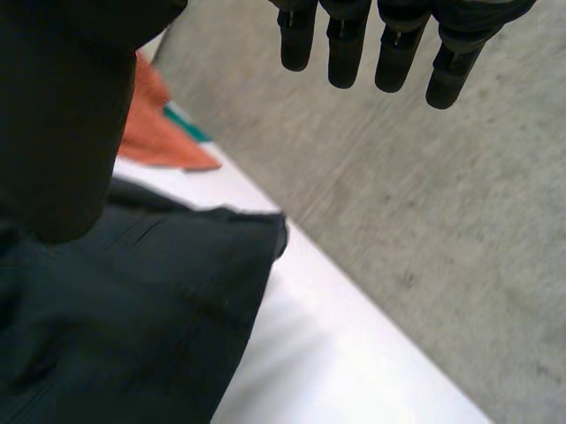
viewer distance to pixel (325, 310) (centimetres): 48.5
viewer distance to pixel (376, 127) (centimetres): 58.0
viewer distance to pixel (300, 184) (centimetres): 66.2
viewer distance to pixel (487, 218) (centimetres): 49.5
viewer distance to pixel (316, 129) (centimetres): 64.0
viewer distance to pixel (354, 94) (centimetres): 59.8
